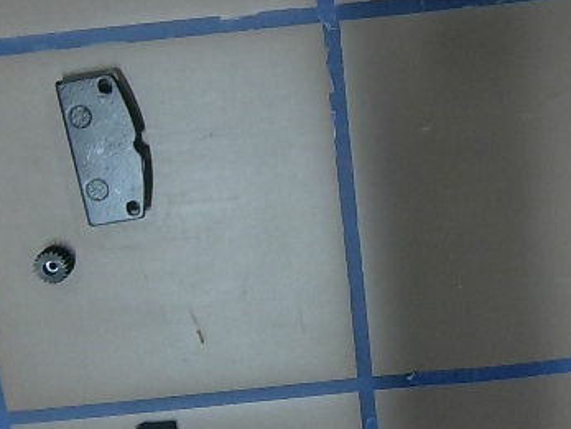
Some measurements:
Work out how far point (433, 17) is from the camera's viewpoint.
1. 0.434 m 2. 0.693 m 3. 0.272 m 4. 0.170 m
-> 1.
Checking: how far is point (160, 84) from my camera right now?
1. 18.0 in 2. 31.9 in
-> 1.
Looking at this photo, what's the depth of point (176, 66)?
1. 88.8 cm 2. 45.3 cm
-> 2.
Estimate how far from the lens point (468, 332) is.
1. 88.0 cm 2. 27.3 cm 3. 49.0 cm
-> 3.
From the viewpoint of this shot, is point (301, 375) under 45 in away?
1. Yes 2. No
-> 1.
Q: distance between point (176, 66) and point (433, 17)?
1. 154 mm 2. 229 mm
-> 1.
